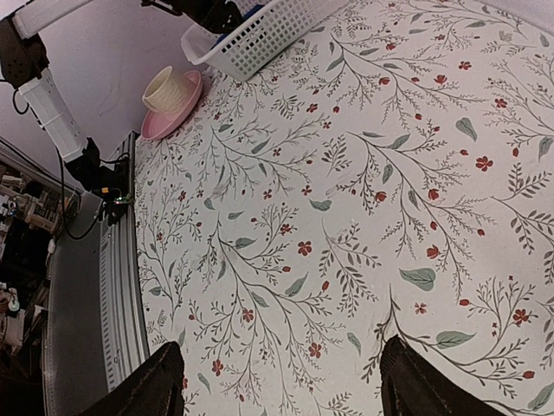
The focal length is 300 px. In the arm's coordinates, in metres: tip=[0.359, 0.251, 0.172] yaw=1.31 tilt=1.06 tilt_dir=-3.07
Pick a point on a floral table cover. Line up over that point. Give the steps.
Floral table cover: at (351, 198)
Spot straight below the gripper: (383, 353)
Error right in the image ≈ -0.011 m
Error up in the image ≈ 0.154 m
Image right, in the arm's axes = (cos(yaw), sin(yaw)) = (cos(1.31), sin(1.31)) = (0.258, 0.966)
Image up, in the arm's axes = (-sin(yaw), cos(yaw)) = (-0.966, 0.258)
Move = error right · image right + error up · image up = -0.011 · (0.258, 0.966) + 0.154 · (-0.966, 0.258) = (-0.152, 0.029) m
New position = tip + move = (0.359, 0.251) + (-0.152, 0.029) = (0.207, 0.280) m
Distance to move = √((-0.152)² + 0.029²) = 0.155 m
Already lined up (within 0.02 m)? 0.155 ≥ 0.02, so no
